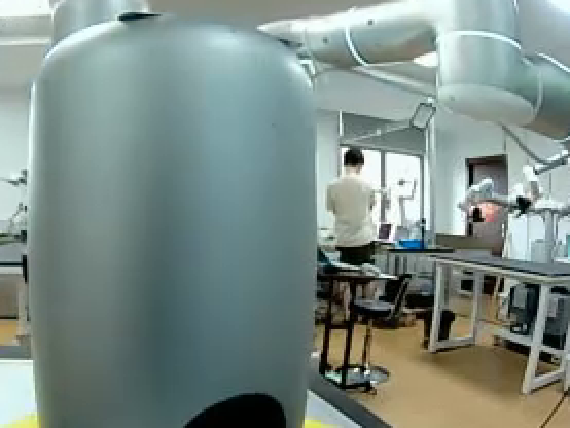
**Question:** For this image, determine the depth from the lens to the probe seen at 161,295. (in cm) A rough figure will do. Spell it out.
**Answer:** Seven centimetres

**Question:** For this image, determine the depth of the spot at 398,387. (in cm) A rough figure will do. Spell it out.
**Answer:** Two hundred forty-eight centimetres

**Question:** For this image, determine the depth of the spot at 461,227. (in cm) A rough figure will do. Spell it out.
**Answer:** Five hundred seventy-nine centimetres

